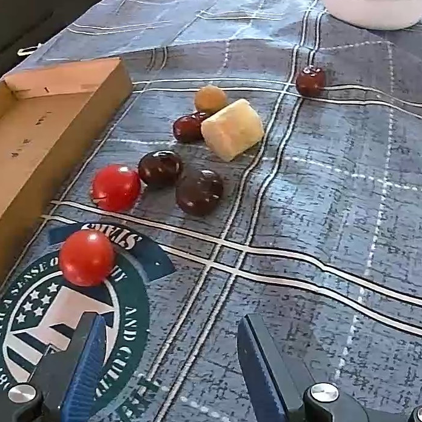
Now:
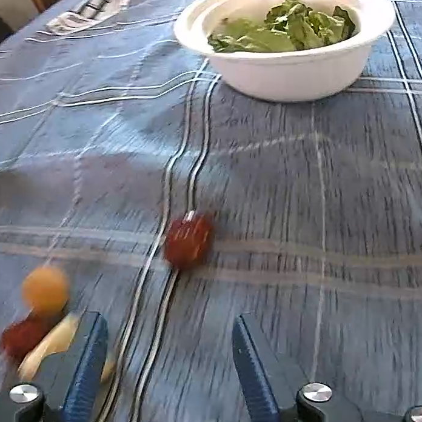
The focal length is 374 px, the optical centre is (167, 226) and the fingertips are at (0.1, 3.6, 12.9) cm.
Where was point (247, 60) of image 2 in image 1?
out of view
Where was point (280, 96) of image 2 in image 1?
[366, 23]
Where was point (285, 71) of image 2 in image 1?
[371, 5]
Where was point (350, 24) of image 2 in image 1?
out of view
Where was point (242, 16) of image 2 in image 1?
out of view
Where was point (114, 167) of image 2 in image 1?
[255, 47]
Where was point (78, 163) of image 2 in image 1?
[228, 43]
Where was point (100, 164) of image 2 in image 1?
[245, 45]
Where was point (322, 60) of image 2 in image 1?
[396, 0]
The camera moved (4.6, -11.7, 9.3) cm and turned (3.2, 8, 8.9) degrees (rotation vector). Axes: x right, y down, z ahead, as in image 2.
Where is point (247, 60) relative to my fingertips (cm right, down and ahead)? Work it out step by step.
Match in image 1: out of view, so can't triangulate
Estimated depth ≈ 18.5 cm
Right of the camera ≈ 4.4 cm
Down from the camera ≈ -9.0 cm
From the fingertips = (right, down, depth) - fingertips = (4.4, -9.0, 18.5) - (0.1, 3.6, 12.9) = (4.3, -12.6, 5.6) cm
Is that point where the fingertips would close? no
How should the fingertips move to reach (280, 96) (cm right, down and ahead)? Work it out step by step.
Match in image 1: (366, 23)
Lens distortion: too large to triangulate
Estimated depth ≈ 21.4 cm
Right of the camera ≈ 7.0 cm
Down from the camera ≈ -8.1 cm
From the fingertips = (right, down, depth) - fingertips = (7.0, -8.1, 21.4) - (0.1, 3.6, 12.9) = (6.9, -11.7, 8.5) cm
Is that point where the fingertips would close? no
